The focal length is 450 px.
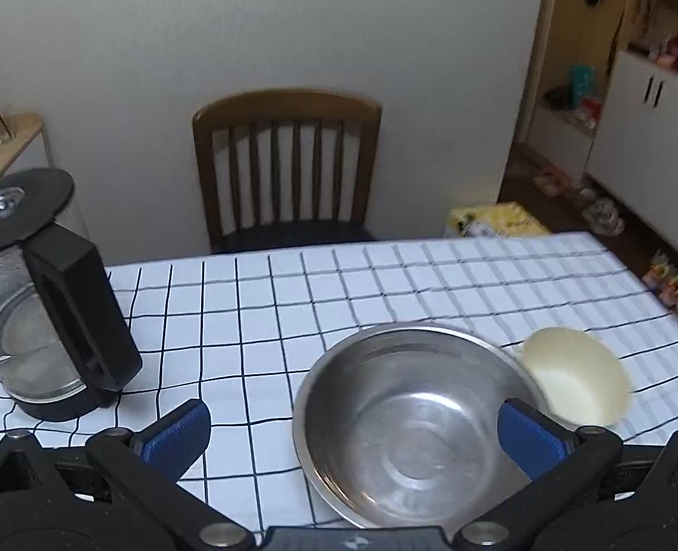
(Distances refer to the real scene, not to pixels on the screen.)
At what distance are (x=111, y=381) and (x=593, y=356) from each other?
412 millimetres

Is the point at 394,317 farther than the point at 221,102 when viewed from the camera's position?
No

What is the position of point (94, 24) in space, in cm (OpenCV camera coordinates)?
(-56.1, -57.8, 79.3)

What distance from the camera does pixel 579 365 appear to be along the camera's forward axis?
0.38 metres

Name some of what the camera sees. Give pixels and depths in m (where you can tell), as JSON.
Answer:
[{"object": "smaller cream bowl", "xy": [576, 376], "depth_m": 0.388}, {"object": "wide steel bowl", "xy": [407, 430], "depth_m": 0.352}, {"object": "checked tablecloth", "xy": [252, 317], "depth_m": 0.448}, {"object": "glass kettle", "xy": [33, 302]}]

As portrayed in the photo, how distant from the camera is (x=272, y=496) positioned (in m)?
0.30

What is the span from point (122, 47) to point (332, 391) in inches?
37.21

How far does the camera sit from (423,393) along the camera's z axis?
14.89 inches

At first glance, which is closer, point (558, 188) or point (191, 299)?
point (191, 299)

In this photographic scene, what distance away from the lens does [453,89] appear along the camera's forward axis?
1.11 meters

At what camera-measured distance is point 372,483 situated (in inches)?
12.30

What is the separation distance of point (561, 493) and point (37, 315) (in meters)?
0.34

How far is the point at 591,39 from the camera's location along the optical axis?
2.34 m

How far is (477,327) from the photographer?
45.5cm

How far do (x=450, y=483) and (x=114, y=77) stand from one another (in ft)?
3.46

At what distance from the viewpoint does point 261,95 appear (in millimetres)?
981

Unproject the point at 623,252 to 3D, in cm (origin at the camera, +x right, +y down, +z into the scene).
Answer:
(149.9, -14.0, 201.7)

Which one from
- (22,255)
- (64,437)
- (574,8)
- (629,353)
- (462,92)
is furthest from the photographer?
(574,8)
